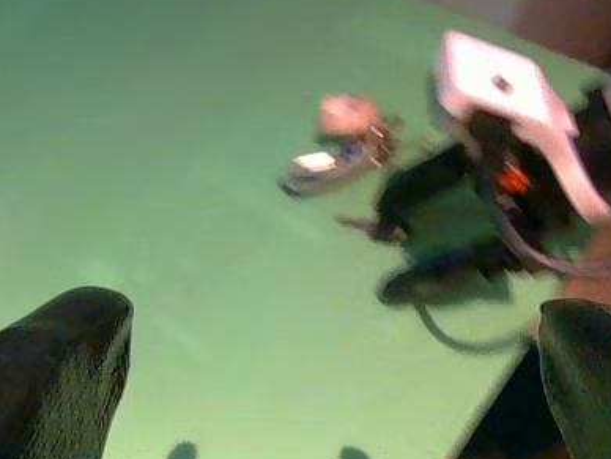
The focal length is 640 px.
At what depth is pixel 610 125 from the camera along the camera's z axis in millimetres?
277

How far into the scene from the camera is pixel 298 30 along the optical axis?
0.50m

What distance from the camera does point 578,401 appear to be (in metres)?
0.09

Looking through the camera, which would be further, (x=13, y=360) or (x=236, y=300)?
(x=236, y=300)

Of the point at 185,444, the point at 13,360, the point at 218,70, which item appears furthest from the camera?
the point at 218,70

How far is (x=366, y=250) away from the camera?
14.69 inches

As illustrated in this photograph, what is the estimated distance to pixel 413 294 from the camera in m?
0.36

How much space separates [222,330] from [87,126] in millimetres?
184

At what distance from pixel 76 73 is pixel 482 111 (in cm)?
32.0

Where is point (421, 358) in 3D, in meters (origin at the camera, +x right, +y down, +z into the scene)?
(0.060, 0.069, 0.333)

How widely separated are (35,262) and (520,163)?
26.4 centimetres

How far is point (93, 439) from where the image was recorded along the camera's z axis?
0.08m

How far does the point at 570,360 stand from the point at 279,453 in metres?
0.23

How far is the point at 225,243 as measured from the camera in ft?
1.22

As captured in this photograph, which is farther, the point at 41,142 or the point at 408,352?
the point at 41,142

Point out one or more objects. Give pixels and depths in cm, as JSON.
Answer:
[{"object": "keys", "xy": [337, 153], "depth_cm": 41.3}]

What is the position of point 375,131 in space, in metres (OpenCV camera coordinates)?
(0.044, -0.061, 0.414)

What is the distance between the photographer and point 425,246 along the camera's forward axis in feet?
1.23
